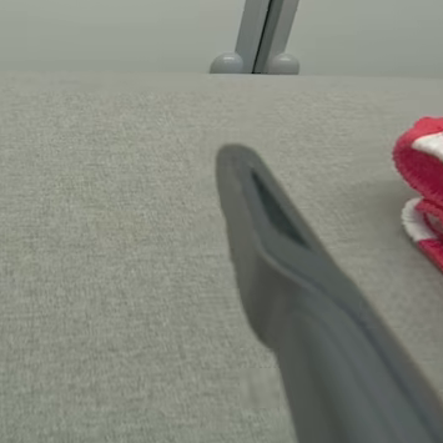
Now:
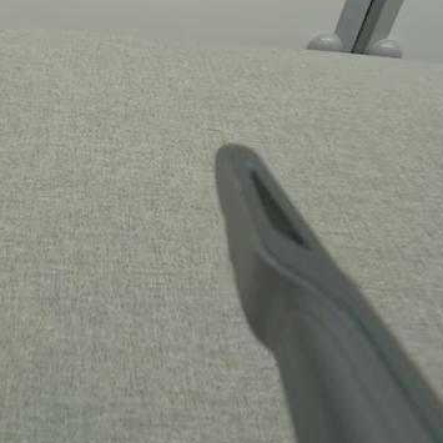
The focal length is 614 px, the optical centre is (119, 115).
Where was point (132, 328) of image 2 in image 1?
[7, 376]
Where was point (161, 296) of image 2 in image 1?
[37, 339]
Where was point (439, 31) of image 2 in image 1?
[332, 41]
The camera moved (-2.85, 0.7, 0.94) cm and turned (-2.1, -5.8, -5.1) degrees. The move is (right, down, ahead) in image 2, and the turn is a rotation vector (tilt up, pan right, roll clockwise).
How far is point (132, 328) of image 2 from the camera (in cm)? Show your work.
In image 1: (7, 376)
Lens distortion: small
Without the rotation = (7, 376) rotated by (2.1, 5.8, 5.1) degrees = (50, 338)
Shift in x = 50 - 132 = -82 px
Pixels from centre = 50 - 119 = -69 px
Depth = (focal length * move right - pixels from centre * move ahead) / shift = (614 * (-2.85) - (-69) * 0.94) / (-82) = (-1749.9 - (-64.86)) / (-82) = -1685.04 / (-82) = 20.5 cm
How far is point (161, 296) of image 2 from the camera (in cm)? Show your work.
In image 1: (37, 339)
Lens distortion: small
Without the rotation = (37, 339) rotated by (2.1, 5.8, 5.1) degrees = (82, 307)
Shift in x = 82 - 161 = -79 px
Pixels from centre = 82 - 119 = -37 px
Depth = (focal length * move right - pixels from centre * move ahead) / shift = (614 * (-2.85) - (-37) * 0.94) / (-79) = (-1749.9 - (-34.78)) / (-79) = -1715.12 / (-79) = 21.7 cm
